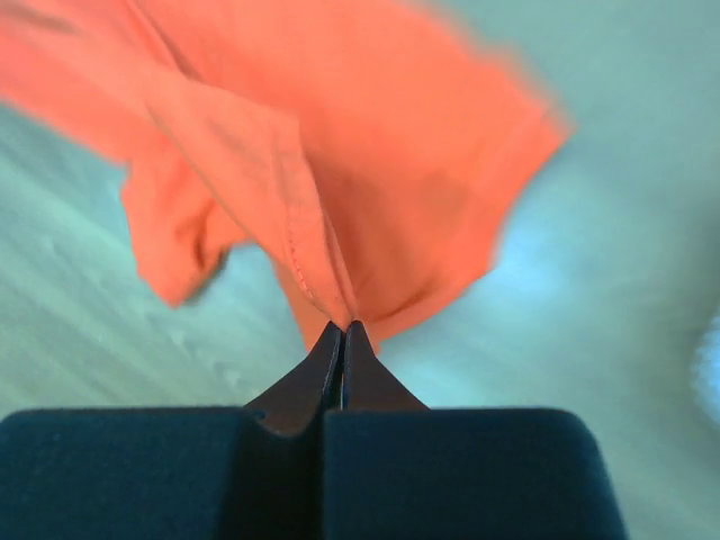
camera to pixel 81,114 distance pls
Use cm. 31.9
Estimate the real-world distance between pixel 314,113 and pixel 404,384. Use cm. 19.6
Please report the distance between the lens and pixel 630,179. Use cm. 27.9
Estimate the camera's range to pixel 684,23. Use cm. 26.5
